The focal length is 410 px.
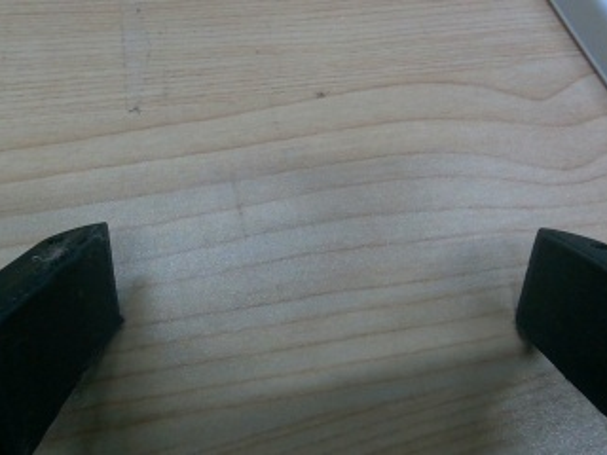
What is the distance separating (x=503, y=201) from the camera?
0.368 feet

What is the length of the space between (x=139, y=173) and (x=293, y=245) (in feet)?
0.15

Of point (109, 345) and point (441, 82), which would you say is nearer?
point (109, 345)

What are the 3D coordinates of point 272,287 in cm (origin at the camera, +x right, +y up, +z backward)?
(-0.8, -1.4, -9.9)

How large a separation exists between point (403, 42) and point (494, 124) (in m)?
0.04

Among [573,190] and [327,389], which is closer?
[327,389]

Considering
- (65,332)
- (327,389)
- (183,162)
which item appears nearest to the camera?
(65,332)

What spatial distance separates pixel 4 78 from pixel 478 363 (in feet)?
0.51

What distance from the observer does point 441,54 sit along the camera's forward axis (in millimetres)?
134

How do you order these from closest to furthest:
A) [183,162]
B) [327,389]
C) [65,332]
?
[65,332] < [327,389] < [183,162]

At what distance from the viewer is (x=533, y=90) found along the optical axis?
0.425 ft

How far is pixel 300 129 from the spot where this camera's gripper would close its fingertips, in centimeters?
3.6

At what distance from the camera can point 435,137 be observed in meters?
0.12

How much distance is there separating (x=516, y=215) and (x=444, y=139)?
0.093ft

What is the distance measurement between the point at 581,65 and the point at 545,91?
0.71 inches

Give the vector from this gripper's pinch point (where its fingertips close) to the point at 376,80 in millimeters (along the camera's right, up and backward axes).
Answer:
(20, 53, -14)

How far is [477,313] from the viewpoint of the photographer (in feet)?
0.33

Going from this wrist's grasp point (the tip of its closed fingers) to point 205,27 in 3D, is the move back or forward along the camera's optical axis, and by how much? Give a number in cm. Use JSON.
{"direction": "forward", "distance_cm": 2.0}

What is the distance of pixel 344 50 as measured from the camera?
13.3cm

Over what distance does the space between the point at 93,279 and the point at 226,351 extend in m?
0.03

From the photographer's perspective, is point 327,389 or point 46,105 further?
point 46,105

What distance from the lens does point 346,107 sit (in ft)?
0.40

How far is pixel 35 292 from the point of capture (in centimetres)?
5.9

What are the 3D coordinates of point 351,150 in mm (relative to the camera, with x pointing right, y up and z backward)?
(13, 21, -116)

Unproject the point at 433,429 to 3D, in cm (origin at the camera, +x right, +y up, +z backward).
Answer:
(2.7, -4.3, -8.8)

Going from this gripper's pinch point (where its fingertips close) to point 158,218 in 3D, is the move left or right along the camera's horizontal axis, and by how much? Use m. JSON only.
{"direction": "left", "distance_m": 0.040}

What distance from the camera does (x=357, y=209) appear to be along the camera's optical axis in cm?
10.9
